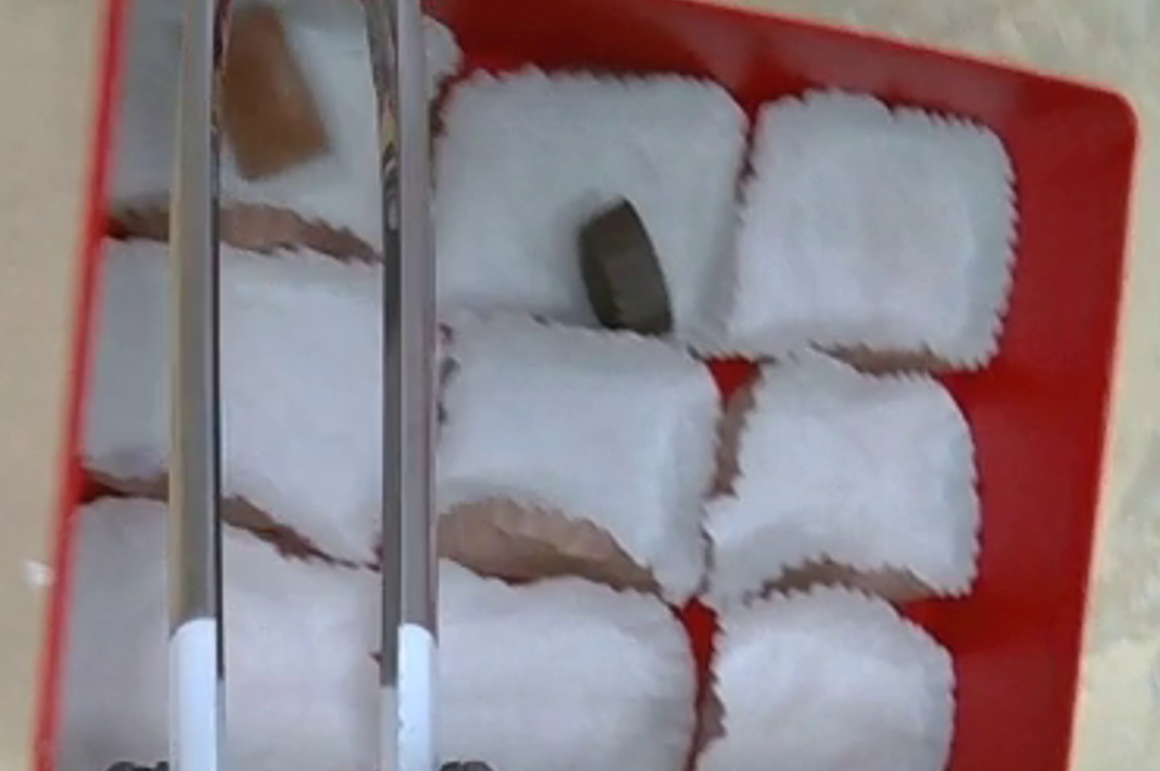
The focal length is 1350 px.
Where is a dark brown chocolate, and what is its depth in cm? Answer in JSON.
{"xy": [622, 277], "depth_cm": 33.9}
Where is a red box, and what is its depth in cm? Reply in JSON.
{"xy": [531, 17], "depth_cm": 31.7}
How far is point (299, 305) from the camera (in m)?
0.328
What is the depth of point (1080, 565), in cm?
33.2
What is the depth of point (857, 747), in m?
0.363
